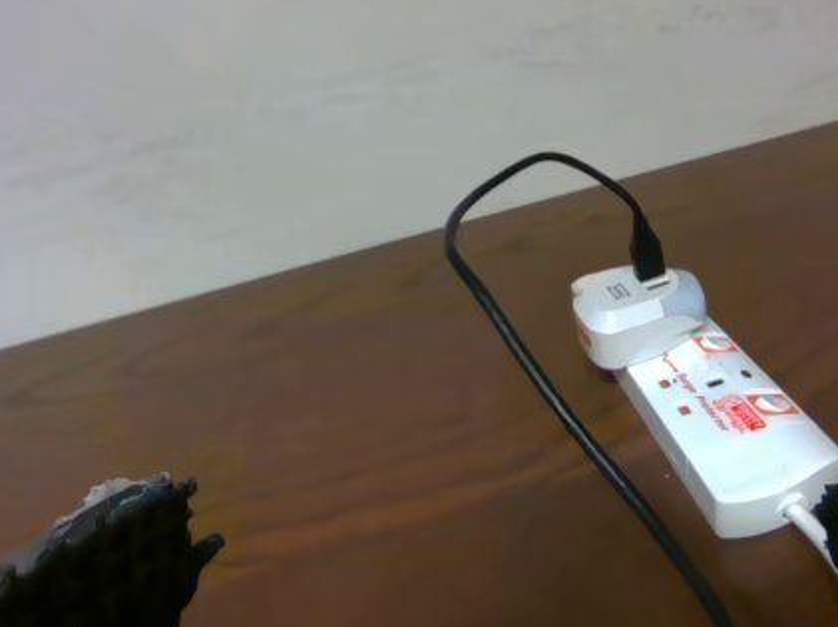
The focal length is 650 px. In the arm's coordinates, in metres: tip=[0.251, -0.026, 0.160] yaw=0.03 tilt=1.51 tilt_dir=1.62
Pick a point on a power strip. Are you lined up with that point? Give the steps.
Power strip: at (755, 458)
Going straight down, the gripper lands: below the picture
Gap right in the picture ~ 0.081 m
Gap up in the picture ~ 0.143 m
Picture right, in the arm's axes = (cos(yaw), sin(yaw)) = (cos(0.03), sin(0.03)) = (1.000, 0.030)
Picture up, in the arm's axes = (-sin(yaw), cos(yaw)) = (-0.030, 1.000)
Move = gap right * picture right + gap up * picture up = 0.081 * (1.000, 0.030) + 0.143 * (-0.030, 1.000) = (0.077, 0.145) m
New position = tip + move = (0.251, -0.026) + (0.077, 0.145) = (0.328, 0.119) m
Distance to move = sqrt(0.077**2 + 0.145**2) = 0.164 m
Lined up (within 0.02 m)? 0.164 >= 0.02, so no
